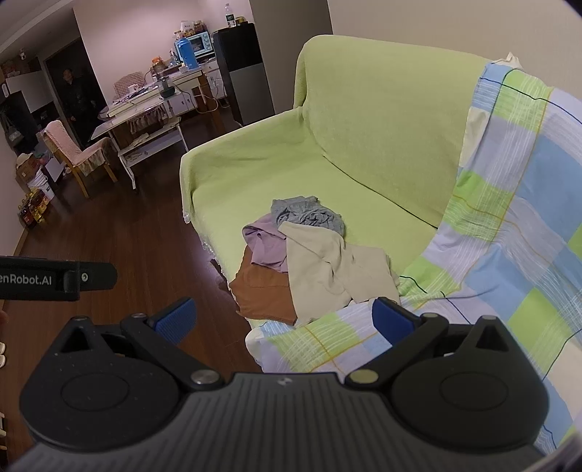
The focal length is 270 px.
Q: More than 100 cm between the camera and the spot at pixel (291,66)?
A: Yes.
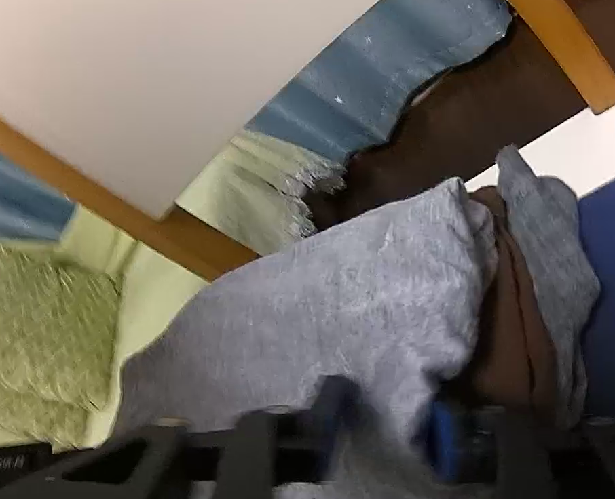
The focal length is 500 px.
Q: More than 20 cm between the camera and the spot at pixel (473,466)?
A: No.
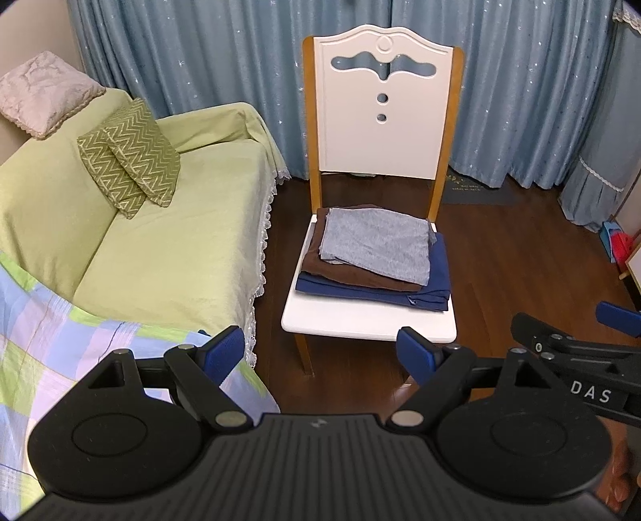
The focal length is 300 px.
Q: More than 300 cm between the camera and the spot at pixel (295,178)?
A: No.
